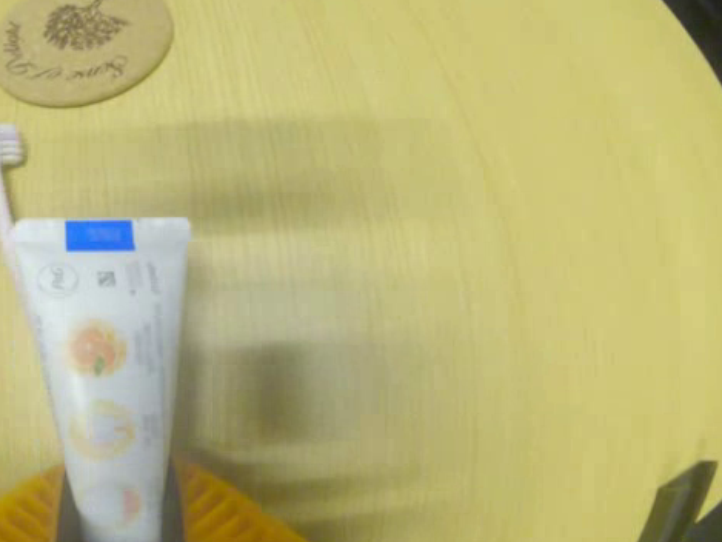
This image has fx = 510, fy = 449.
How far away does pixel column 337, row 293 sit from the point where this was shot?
204 millimeters
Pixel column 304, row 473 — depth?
186 millimeters
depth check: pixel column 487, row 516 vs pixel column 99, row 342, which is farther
Pixel column 487, row 516
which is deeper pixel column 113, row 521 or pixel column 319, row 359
Pixel column 319, row 359
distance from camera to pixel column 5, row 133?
177 millimeters
